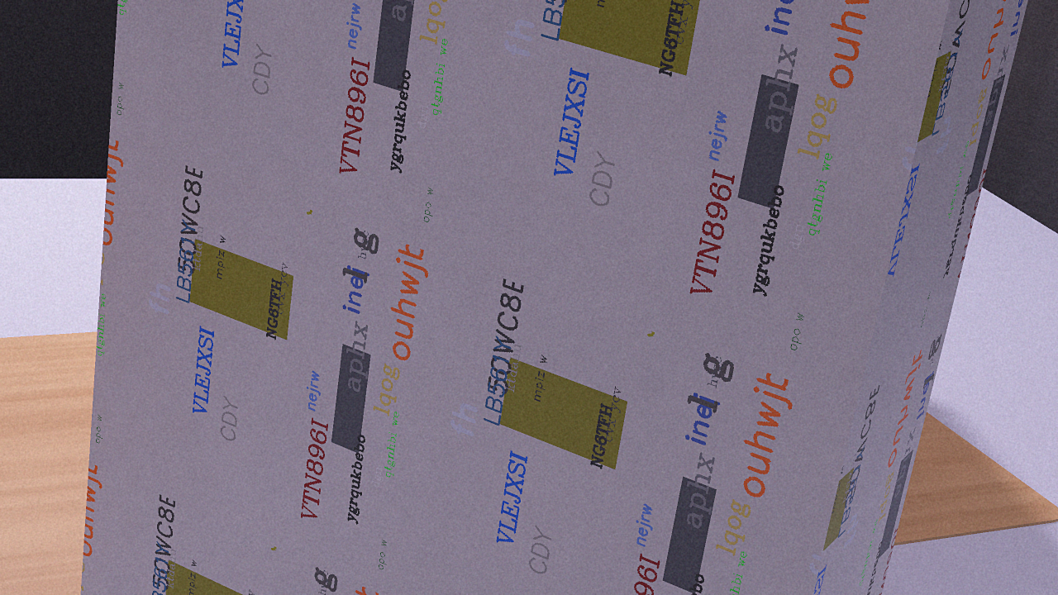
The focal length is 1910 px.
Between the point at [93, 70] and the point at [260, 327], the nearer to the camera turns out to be the point at [260, 327].
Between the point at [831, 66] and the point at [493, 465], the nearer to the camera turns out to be the point at [831, 66].
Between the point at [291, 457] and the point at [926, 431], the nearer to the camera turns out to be the point at [291, 457].
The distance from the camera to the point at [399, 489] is 42.7 centimetres.
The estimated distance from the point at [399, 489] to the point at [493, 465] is 2.7 centimetres.
